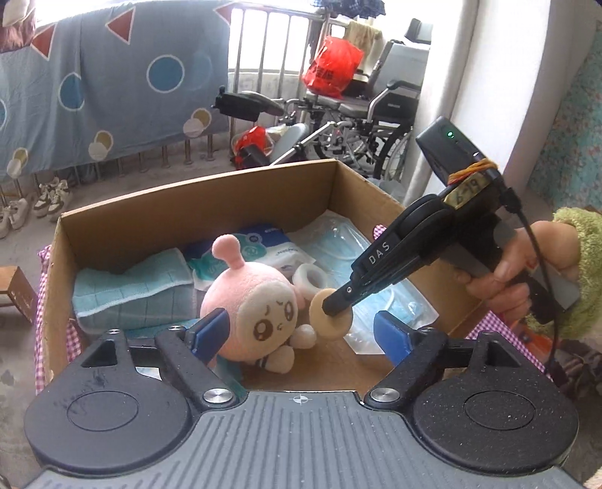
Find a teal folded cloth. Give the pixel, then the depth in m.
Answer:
(132,290), 0.228 m

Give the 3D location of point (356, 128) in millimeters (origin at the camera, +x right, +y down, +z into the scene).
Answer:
(219, -486, 1064)

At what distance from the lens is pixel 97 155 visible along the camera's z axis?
3.816ft

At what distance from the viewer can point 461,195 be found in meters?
0.163

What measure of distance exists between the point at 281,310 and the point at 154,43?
1.462 meters

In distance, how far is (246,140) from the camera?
1.279m

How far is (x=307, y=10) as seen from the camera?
1.202 m

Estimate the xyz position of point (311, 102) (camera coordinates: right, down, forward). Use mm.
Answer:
(44, -713, 1257)

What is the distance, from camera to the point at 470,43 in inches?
25.03

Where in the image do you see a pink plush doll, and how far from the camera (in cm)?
[250, 297], 21.4 cm

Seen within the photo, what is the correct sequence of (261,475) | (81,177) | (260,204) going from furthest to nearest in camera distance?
(81,177) → (260,204) → (261,475)

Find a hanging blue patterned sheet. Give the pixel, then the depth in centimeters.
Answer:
(105,87), 97.0 centimeters

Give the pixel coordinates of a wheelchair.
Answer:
(361, 117)

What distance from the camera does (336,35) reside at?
1.442 meters

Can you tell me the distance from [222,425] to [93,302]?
229mm

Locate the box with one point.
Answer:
(196, 199)

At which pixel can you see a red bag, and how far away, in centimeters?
(331, 68), 109.3 centimeters

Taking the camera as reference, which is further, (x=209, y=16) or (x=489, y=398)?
(x=209, y=16)

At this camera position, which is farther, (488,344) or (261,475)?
(488,344)

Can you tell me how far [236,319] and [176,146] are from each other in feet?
5.125

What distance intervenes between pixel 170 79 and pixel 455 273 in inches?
59.57

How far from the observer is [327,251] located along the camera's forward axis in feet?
1.190

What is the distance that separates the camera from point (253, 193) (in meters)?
0.330
